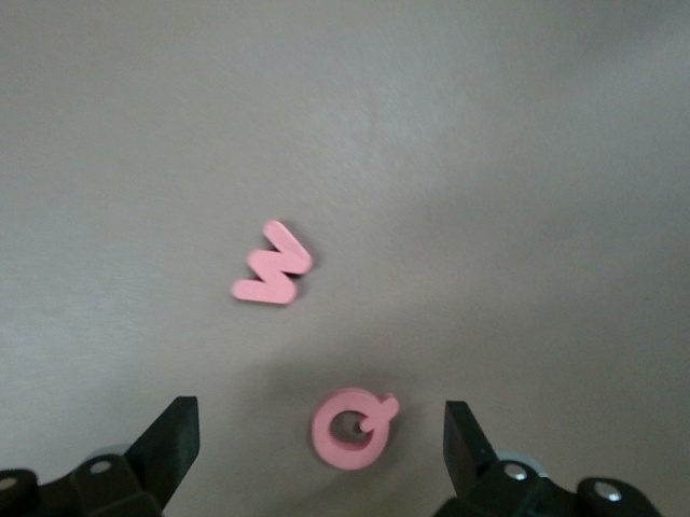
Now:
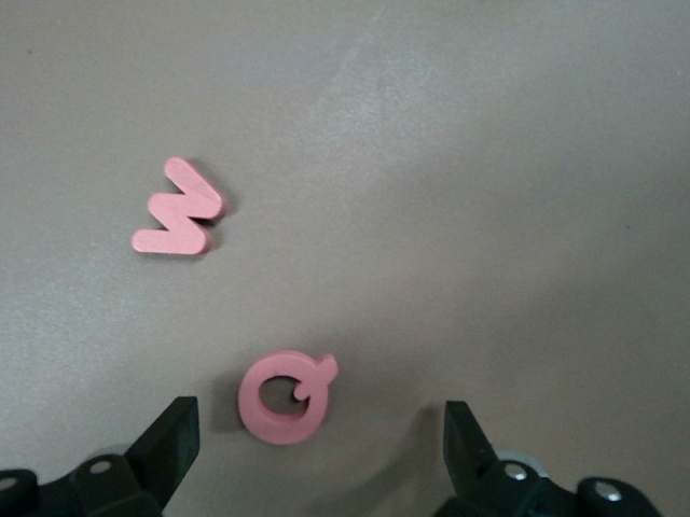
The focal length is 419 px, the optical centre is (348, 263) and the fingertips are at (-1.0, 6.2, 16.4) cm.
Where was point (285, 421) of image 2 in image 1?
[351, 450]
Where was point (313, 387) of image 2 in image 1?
[377, 421]
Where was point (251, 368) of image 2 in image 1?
[324, 403]
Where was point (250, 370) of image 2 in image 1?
[323, 404]
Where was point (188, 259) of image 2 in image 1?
[279, 306]
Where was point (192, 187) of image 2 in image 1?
[287, 247]
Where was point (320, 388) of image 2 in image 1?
[383, 423]
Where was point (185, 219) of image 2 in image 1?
[279, 273]
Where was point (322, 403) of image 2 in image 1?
[384, 435]
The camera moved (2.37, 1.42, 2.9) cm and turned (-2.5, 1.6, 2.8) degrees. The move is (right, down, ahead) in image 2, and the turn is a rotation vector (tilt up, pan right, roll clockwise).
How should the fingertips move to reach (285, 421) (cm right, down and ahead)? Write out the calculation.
In image 1: (351, 450)
Lens distortion: small
Without the rotation = (351, 450) rotated by (2.5, -1.6, -2.8) degrees = (348, 428)
Shift in x = 348 − 285 = 63 px
Pixels from centre = 348 − 348 = 0 px
Depth = (focal length × move right − pixels from centre × move ahead) ÷ shift = (419 × 2.37 − 0 × 2.9) ÷ 63 = (993.03 − 0) ÷ 63 = 993.03 ÷ 63 = 15.8 cm
Right of the camera = (x − centre x) × depth ÷ focal length = (285 − 348) × 15.8 ÷ 419 = -2.4 cm
Down from the camera = (y − centre y) × depth ÷ focal length = (421 − 263) × 15.8 ÷ 419 = 6.0 cm
Offset = (right, down, depth) − fingertips = (-2.4, 6.0, 15.8) − (-1.0, 6.2, 16.4) = (-1.4, -0.2, -0.6) cm
Would closing now pinch that exact spot? yes
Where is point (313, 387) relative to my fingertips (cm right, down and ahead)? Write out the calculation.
In image 1: (377, 421)
Lens distortion: small
Without the rotation = (377, 421) rotated by (2.5, -1.6, -2.8) degrees = (372, 399)
Shift in x = 372 − 313 = 59 px
Pixels from centre = 372 − 348 = 24 px
Depth = (focal length × move right − pixels from centre × move ahead) ÷ shift = (419 × 2.37 − 24 × 2.9) ÷ 59 = (993.03 − 69.6) ÷ 59 = 923.43 ÷ 59 = 15.7 cm
Right of the camera = (x − centre x) × depth ÷ focal length = (313 − 348) × 15.7 ÷ 419 = -1.3 cm
Down from the camera = (y − centre y) × depth ÷ focal length = (387 − 263) × 15.7 ÷ 419 = 4.6 cm
Offset = (right, down, depth) − fingertips = (-1.3, 4.6, 15.7) − (-1.0, 6.2, 16.4) = (-0.3, -1.6, -0.7) cm
Would closing now pinch that exact spot? maybe
